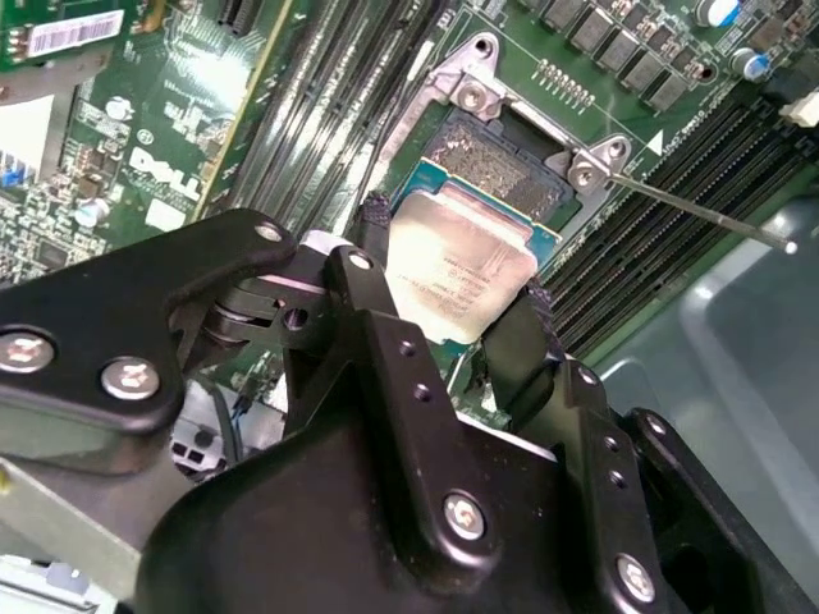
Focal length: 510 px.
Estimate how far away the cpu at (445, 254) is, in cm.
15.0
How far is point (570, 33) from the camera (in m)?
0.148
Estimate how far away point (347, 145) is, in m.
0.173
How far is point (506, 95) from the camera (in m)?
0.157
